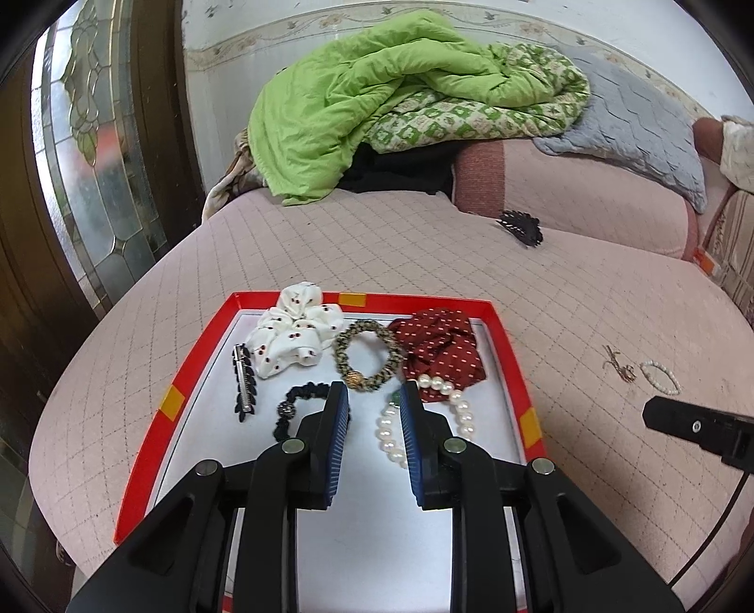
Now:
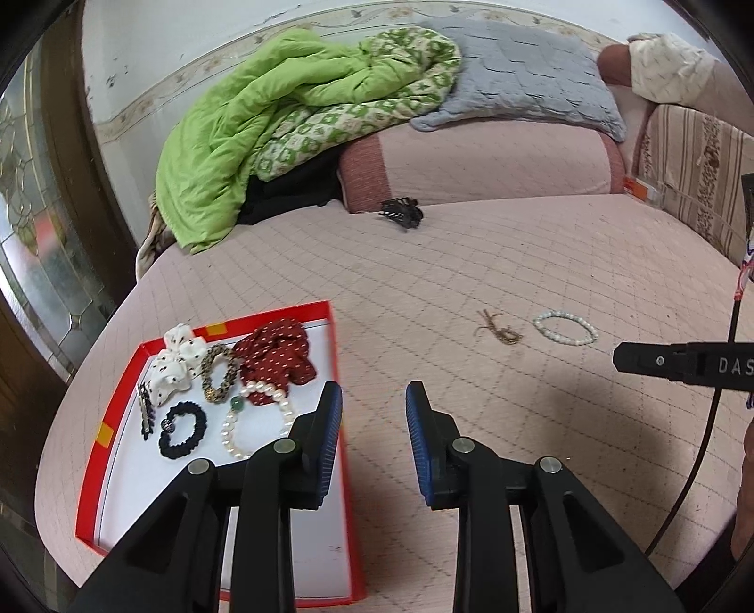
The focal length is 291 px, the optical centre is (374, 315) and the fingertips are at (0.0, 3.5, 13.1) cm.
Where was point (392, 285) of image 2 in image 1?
[529, 300]
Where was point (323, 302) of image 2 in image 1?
[485, 303]
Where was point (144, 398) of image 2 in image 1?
[243, 365]
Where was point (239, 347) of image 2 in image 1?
[400, 330]
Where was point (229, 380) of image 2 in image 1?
[393, 368]
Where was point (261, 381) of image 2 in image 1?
[437, 377]
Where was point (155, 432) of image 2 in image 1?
[259, 413]
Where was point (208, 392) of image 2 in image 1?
[352, 375]
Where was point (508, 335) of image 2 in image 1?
[629, 374]
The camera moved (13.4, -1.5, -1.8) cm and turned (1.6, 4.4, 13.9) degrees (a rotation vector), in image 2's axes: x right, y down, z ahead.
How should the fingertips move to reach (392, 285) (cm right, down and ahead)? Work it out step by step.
In image 1: (529, 300)
Lens distortion: too large to triangulate
Depth ≈ 35.4 cm
Right of the camera ≈ 2.2 cm
Down from the camera ≈ -3.8 cm
From the fingertips = (right, down, depth) - fingertips = (2.2, -3.8, 35.4) - (0.0, 3.5, 13.1) = (2.2, -7.3, 22.3) cm
Between the fingers? no
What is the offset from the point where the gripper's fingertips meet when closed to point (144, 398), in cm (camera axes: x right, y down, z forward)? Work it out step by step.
In image 1: (243, 365)
Lens distortion: too large to triangulate
Depth ≈ 22.4 cm
Right of the camera ≈ -24.2 cm
Down from the camera ≈ 8.7 cm
From the fingertips = (right, down, depth) - fingertips = (-24.2, 8.7, 22.4) - (0.0, 3.5, 13.1) = (-24.2, 5.2, 9.3) cm
Between the fingers? no
